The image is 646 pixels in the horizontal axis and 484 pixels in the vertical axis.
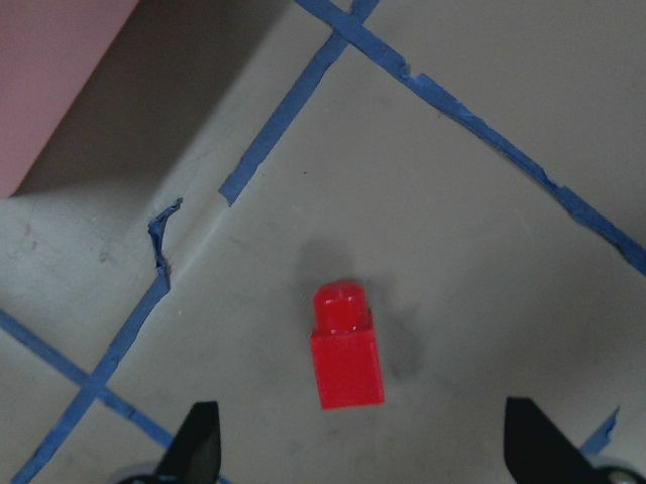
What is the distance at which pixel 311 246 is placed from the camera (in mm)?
242

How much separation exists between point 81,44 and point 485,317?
0.760 feet

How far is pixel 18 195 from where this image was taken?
0.818 ft

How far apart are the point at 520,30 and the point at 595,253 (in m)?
0.11

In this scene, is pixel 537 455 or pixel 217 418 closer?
pixel 537 455

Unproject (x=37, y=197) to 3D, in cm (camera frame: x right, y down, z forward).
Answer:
(-15.2, -2.5, 24.9)

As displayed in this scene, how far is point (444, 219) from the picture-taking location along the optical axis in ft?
0.77

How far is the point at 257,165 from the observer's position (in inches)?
9.34

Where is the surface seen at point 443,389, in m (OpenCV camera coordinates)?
(0.064, 0.078, 0.250)

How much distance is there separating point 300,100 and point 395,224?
7.7 centimetres

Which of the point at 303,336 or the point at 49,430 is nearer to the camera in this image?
the point at 303,336

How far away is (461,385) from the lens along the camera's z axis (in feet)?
0.82

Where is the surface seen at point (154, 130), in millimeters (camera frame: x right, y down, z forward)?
(-86, -58, 238)

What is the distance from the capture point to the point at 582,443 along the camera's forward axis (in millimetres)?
249

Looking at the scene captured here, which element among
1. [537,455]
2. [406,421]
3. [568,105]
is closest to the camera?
[537,455]

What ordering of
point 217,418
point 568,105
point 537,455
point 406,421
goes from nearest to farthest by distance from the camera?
point 537,455, point 217,418, point 568,105, point 406,421

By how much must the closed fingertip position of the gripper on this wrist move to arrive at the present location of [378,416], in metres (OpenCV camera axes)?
(0.017, 0.037, 0.095)

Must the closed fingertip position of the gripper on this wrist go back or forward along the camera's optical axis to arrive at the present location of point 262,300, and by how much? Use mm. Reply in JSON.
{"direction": "forward", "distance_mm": 89}

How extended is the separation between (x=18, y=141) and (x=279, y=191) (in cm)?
12.3

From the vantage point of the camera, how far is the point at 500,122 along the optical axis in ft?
0.74

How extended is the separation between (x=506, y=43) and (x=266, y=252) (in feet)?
0.50

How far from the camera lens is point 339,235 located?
240 millimetres

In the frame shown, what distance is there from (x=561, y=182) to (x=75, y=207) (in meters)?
0.25

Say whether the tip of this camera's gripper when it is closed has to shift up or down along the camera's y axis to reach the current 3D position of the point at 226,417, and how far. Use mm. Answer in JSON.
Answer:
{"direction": "down", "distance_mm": 40}

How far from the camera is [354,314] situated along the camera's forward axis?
223mm

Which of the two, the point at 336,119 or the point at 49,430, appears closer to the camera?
the point at 336,119

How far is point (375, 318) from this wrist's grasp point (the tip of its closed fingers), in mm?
89
